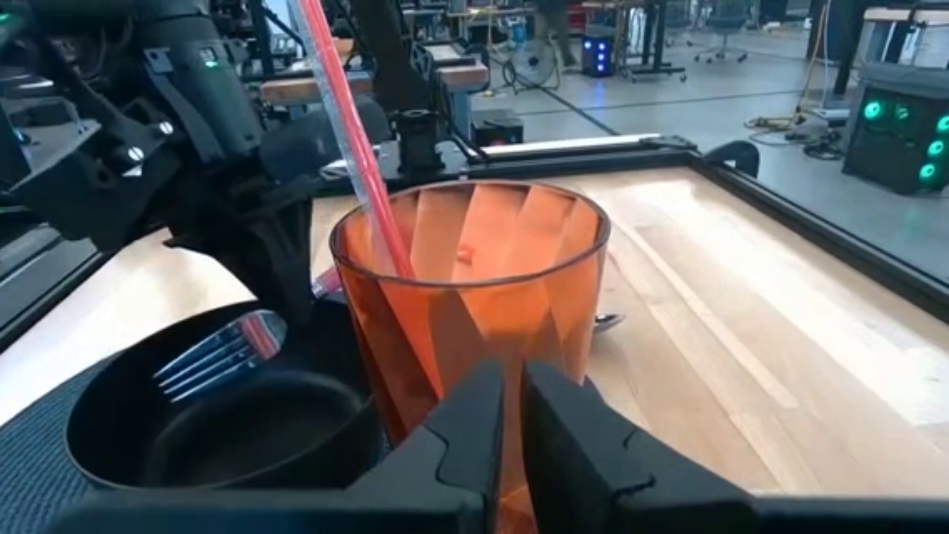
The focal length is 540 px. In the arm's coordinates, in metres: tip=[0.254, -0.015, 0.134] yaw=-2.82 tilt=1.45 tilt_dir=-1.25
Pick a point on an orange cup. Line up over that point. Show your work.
Orange cup: at (504, 239)
Going straight down, the gripper lands: below the picture
Error right in the picture ~ 0.006 m
Error up in the picture ~ 0.106 m
Picture right, in the arm's axes = (cos(yaw), sin(yaw)) = (cos(-2.82), sin(-2.82)) = (-0.949, -0.316)
Picture up, in the arm's axes = (-sin(yaw), cos(yaw)) = (0.316, -0.949)
Move = error right * picture right + error up * picture up = 0.006 * (-0.949, -0.316) + 0.106 * (0.316, -0.949) = (0.028, -0.102) m
New position = tip + move = (0.254, -0.015) + (0.028, -0.102) = (0.282, -0.117) m
Length of the move = sqrt(0.028**2 + (-0.102)**2) = 0.106 m
Lined up before the move (within 0.02 m)? 0.106 >= 0.02, so no
